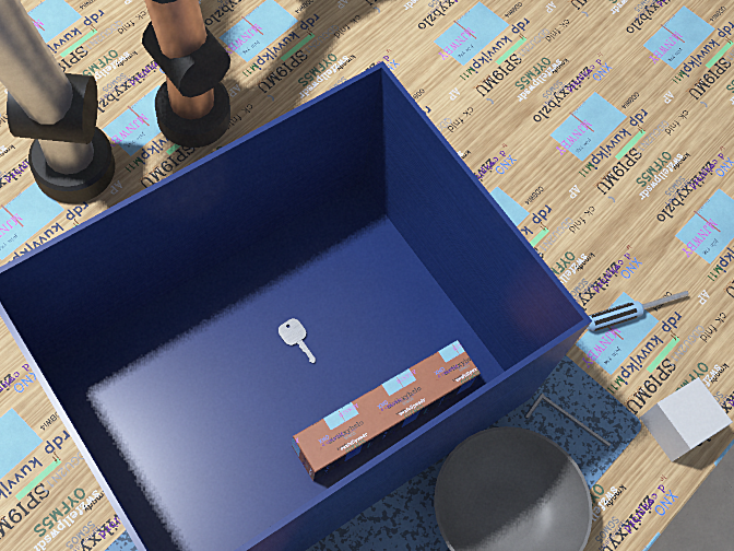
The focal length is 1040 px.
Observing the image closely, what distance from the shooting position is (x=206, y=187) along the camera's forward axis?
3.036 ft

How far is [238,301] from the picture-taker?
1.07 metres

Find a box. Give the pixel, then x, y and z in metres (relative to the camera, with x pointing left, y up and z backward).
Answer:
(385, 410), at (-0.017, -0.129, -0.996)

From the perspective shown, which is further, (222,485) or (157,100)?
(157,100)

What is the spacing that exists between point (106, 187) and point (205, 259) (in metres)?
0.15

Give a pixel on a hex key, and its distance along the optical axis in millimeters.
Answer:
[566, 414], 1051 millimeters

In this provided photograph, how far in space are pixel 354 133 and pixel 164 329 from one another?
27.6 cm

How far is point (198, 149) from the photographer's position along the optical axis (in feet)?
3.75

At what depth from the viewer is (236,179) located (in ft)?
3.11

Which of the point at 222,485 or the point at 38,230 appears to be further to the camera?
the point at 38,230

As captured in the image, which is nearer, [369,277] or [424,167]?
[424,167]

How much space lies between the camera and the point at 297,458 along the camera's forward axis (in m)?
1.01

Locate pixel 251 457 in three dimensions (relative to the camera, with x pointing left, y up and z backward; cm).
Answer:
(11.2, -17.7, -100.6)

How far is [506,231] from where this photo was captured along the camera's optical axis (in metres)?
0.90

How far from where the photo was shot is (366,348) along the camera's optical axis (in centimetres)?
106.2

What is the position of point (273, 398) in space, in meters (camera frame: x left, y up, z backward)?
(0.093, -0.123, -1.032)

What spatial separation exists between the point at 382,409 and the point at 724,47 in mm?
635

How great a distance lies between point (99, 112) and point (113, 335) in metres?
0.27

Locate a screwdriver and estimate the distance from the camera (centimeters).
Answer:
(627, 312), 109.1 centimeters

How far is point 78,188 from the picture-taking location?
3.526 feet
